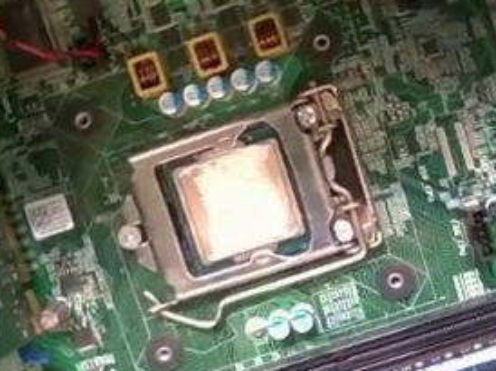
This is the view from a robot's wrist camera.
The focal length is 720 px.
Moving the CPU socket horizontally to reach the motherboard seen at (162, 138): right or left?
Left.

To get to the motherboard seen at (162, 138), what vertical direction in the photo does the CPU socket need to move in?
Up.

Is the CPU socket over 4 cm across?
Yes.

